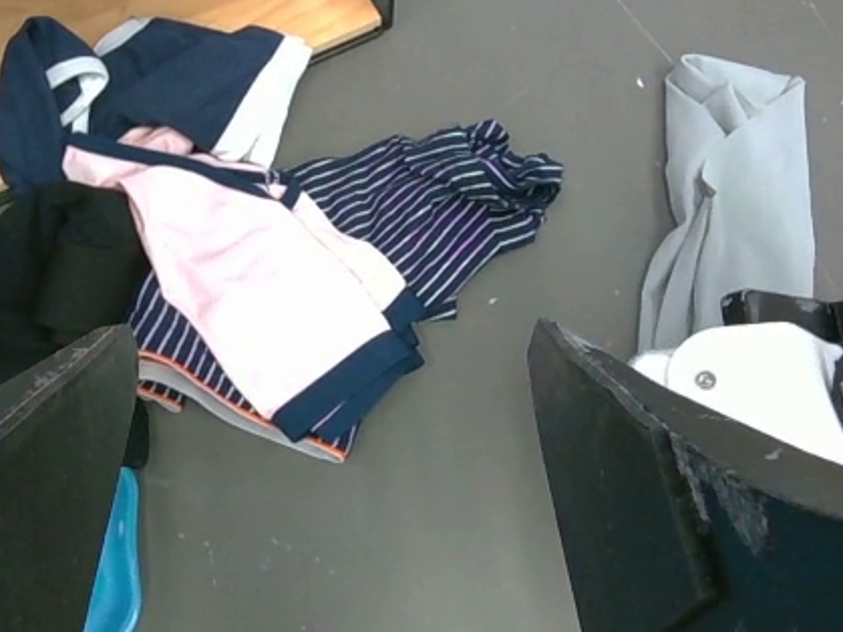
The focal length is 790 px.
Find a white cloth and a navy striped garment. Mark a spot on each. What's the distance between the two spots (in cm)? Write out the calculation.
White cloth: pixel (737, 115), depth ≈ 40.9 cm
Navy striped garment: pixel (449, 200), depth ≈ 39.8 cm
Difference across the image ≈ 16.0 cm
Depth difference = 40.9 − 39.8 = 1.1 cm
Distance = √(difference across the image² + depth difference²) = √(16.0² + 1.1²) = 16.0 cm
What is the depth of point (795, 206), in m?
0.40
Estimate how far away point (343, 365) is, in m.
0.36
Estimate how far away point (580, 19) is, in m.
0.46
